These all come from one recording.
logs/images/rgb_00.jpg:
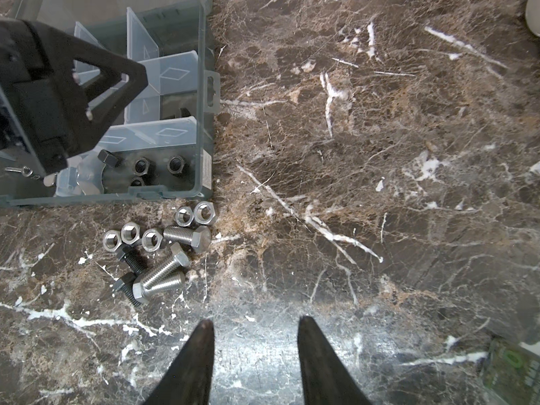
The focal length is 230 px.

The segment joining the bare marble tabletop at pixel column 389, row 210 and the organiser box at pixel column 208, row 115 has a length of 204 mm.
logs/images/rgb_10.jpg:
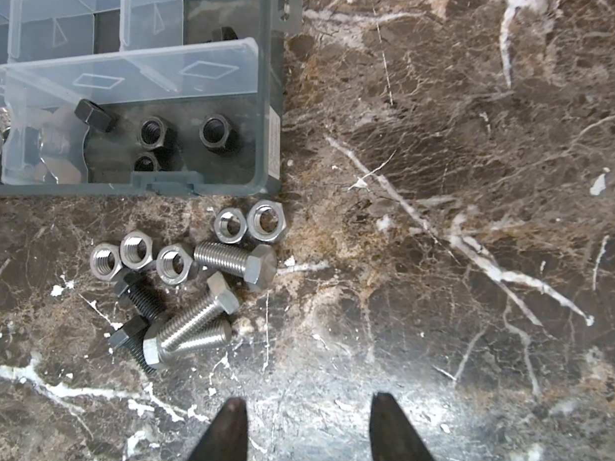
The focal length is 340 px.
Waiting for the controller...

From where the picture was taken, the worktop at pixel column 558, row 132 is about 181 mm away.
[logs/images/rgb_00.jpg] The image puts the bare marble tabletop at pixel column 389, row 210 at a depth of 230 mm.
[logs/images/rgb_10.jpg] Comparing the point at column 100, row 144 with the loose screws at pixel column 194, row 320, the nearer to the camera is the loose screws at pixel column 194, row 320.
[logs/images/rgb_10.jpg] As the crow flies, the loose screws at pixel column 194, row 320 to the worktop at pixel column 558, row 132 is 225 mm.
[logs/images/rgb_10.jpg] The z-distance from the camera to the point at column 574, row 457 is 178 mm.
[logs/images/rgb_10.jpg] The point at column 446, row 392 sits 191 mm from the camera.
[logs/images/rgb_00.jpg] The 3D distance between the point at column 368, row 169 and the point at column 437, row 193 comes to 65 mm.
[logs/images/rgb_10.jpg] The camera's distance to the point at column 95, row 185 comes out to 185 mm.
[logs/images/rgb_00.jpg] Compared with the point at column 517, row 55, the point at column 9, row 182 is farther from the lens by 63 mm.
